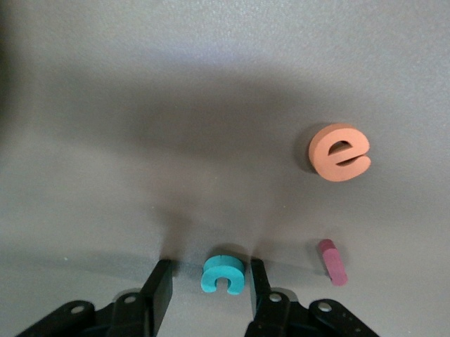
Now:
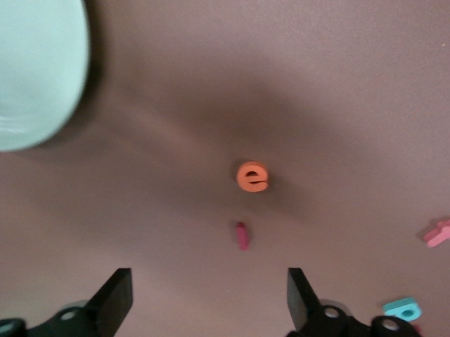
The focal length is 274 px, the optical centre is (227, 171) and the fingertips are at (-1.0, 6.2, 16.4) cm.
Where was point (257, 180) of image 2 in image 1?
[351, 155]
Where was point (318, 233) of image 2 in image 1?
out of view
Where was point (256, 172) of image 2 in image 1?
[348, 141]
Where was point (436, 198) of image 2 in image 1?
out of view
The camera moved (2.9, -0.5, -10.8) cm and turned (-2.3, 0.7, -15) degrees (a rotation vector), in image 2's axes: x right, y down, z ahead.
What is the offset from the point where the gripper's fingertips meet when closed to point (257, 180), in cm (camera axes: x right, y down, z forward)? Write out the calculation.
In image 1: (351, 155)
Lens distortion: small
Corrected for the turn = (351, 155) rotated by (2.3, -0.7, 15) degrees = (348, 176)
Disparity in x = 348 - 257 = 91 px
Pixels from centre = 348 - 227 = 121 px
Depth = (focal length * move right - pixels from centre * move ahead) / disparity = (274 * 2.9 - 121 * (-10.8)) / 91 = (794.6 - (-1306.8)) / 91 = 2101.4 / 91 = 23.1 cm
Right of the camera = (x - centre x) * depth / focal length = (257 - 227) * 23.1 / 274 = 2.5 cm
Down from the camera = (y - centre y) * depth / focal length = (180 - 171) * 23.1 / 274 = 0.8 cm
Offset = (right, down, depth) - fingertips = (2.5, 0.8, 23.1) - (-1.0, 6.2, 16.4) = (3.5, -5.4, 6.7) cm
If I closed now, would that point be between the fingertips? no
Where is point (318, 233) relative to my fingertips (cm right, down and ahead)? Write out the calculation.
In image 1: out of view, so can't triangulate
Estimated depth ≈ 25.3 cm
Right of the camera = (x - centre x) * depth / focal length = (318 - 227) * 25.3 / 274 = 8.4 cm
Down from the camera = (y - centre y) * depth / focal length = (233 - 171) * 25.3 / 274 = 5.7 cm
Offset = (right, down, depth) - fingertips = (8.4, 5.7, 25.3) - (-1.0, 6.2, 16.4) = (9.4, -0.5, 8.9) cm
If I closed now, would that point be between the fingertips? no
